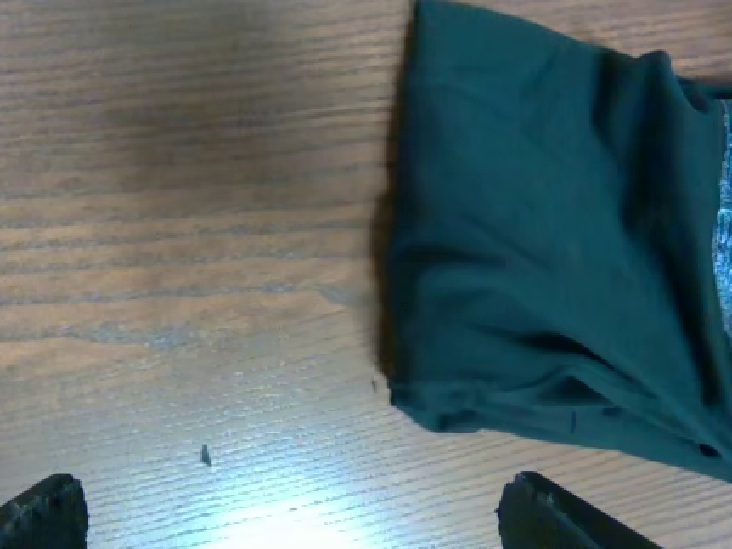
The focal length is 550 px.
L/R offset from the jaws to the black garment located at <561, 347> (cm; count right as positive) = 12
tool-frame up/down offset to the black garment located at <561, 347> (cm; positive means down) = 5
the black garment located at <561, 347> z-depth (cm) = 25
